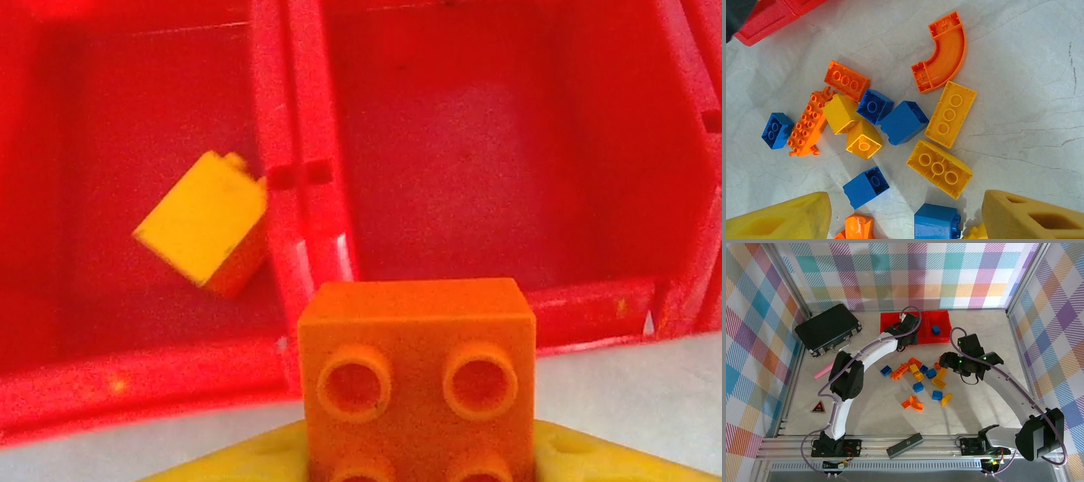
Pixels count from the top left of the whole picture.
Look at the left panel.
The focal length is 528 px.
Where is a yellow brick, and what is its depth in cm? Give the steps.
Position in the image: (198, 219)
Endpoints: (178, 271), (252, 178)
Size in the image = √((252 − 178)² + (271 − 178)²) = 119 px
Real size ≈ 4.0 cm
Distance = focal length × real size ÷ size in the image = 528 × 4.0 ÷ 119 = 17.7 cm
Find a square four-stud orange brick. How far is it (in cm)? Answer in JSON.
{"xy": [415, 382], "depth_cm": 7.1}
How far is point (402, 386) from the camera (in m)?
0.07
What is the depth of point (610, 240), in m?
0.20
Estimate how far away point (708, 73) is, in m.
0.15
